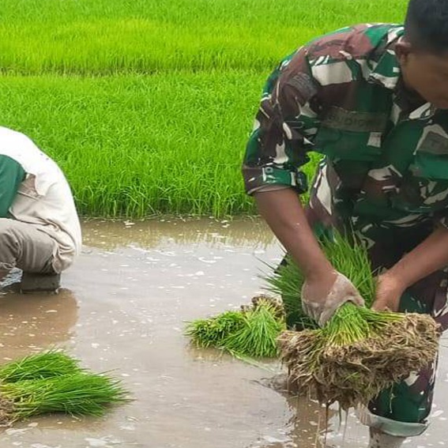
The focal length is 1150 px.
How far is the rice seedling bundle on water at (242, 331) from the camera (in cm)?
413.3
